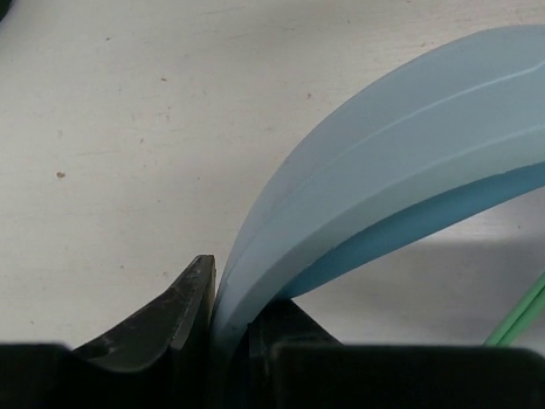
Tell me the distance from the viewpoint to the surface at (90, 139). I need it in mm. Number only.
316
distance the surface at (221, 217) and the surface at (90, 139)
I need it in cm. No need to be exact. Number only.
11
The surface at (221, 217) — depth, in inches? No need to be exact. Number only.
12
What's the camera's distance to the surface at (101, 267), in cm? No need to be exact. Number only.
33
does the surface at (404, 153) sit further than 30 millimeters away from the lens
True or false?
True.
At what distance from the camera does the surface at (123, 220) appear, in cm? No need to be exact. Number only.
32
